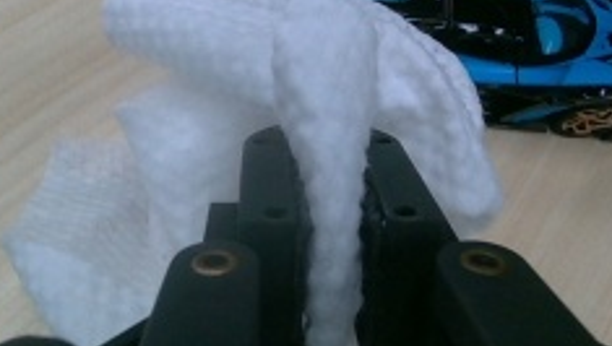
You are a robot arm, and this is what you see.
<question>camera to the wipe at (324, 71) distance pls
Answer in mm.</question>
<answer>I'd say 92mm.</answer>
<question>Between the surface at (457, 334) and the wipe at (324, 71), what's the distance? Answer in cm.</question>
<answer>It comes to 4.6cm.</answer>
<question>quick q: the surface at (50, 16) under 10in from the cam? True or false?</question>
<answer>True.</answer>
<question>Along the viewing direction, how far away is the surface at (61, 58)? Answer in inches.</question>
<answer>Estimated at 6.3in.</answer>
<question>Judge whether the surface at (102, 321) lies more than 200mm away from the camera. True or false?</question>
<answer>False.</answer>
